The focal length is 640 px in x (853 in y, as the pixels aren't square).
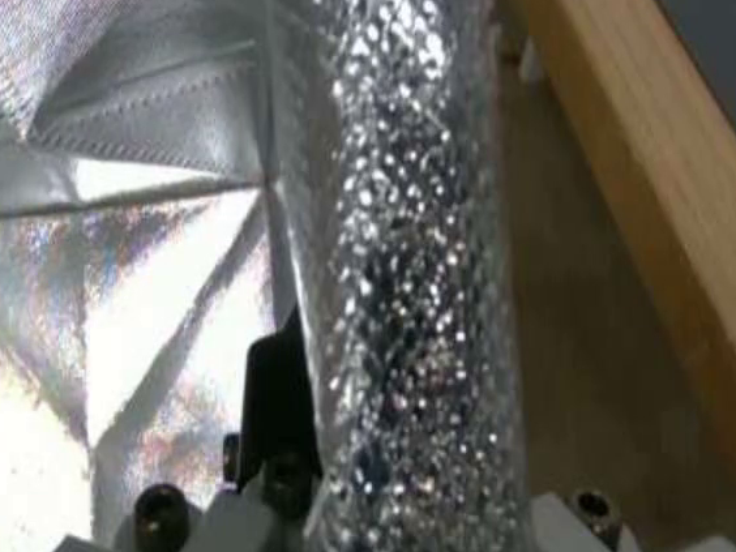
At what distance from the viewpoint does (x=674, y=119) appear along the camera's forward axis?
0.710ft

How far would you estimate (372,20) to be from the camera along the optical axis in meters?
0.080

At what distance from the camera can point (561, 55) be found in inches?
9.17

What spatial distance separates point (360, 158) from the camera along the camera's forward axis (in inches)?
3.11

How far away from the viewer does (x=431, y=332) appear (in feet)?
0.261

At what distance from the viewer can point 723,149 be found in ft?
0.700

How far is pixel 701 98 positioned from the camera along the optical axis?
22.3 cm

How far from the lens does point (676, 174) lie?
0.676 feet
